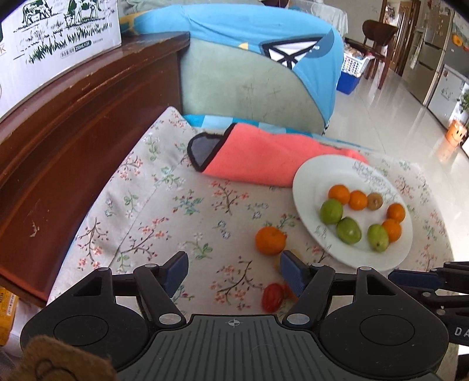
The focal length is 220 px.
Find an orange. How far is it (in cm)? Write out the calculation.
Position in the image: (270, 240)
Edge pixels: (262, 254), (277, 229)
Span in the image = √((277 - 262)² + (254 - 229)²) = 29 px
Actual span ≈ 3.2 cm
Distance = focal length · actual span / span in the image = 220 · 3.2 / 29 = 24.3 cm
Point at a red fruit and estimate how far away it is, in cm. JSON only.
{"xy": [273, 297], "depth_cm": 19.4}
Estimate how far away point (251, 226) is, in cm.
26.3
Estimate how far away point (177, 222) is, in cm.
26.1
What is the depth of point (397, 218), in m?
0.25
